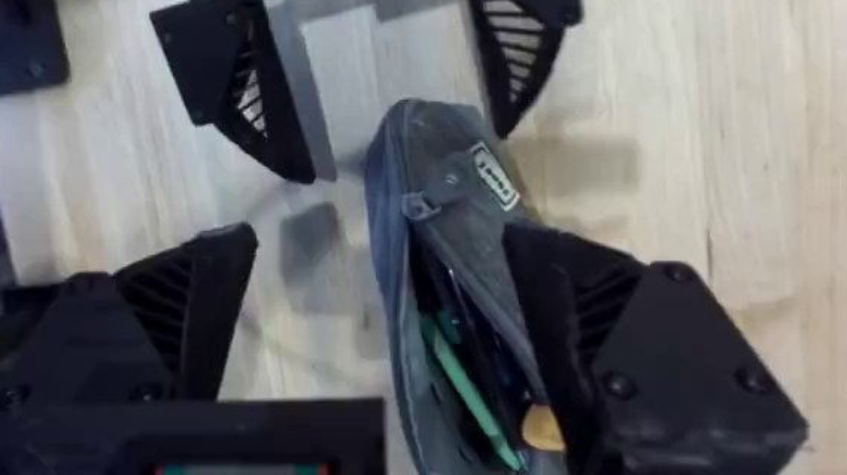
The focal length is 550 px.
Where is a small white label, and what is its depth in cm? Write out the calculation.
Location: (491, 170)
Edges: (472, 147), (515, 204)
Apparent span = √((515 − 472)² + (204 − 147)²) = 71 px
Real span ≈ 3.8 cm
Distance = focal length × real span ÷ apparent span = 550 × 3.8 ÷ 71 = 29.4 cm
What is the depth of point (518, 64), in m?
0.25
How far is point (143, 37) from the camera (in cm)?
34.1
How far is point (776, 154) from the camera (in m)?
0.31
